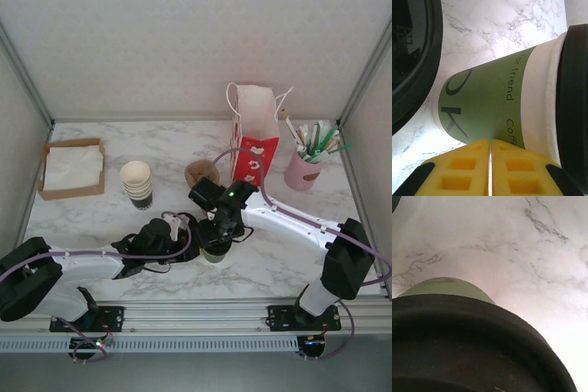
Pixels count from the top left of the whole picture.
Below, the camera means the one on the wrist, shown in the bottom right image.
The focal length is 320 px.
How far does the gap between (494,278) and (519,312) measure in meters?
0.027

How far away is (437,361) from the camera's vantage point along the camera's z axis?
69 millimetres

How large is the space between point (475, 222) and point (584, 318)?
0.088 metres

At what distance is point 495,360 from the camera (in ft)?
0.254

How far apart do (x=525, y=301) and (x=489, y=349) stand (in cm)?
12.4

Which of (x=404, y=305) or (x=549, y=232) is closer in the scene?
(x=404, y=305)

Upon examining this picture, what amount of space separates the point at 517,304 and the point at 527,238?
0.128ft

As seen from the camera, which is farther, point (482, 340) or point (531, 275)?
point (531, 275)

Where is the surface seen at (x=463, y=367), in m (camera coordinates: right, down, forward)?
(-0.006, 0.016, 0.070)

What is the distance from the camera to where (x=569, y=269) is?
19.9 cm

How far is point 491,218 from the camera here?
7.42 inches

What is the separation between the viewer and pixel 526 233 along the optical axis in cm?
19.2

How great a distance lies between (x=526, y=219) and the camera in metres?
0.191

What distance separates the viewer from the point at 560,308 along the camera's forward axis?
205mm

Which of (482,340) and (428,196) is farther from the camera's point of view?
(428,196)

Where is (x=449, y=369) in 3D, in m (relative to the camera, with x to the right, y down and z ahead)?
(-0.009, 0.016, 0.068)

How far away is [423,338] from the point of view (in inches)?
2.96
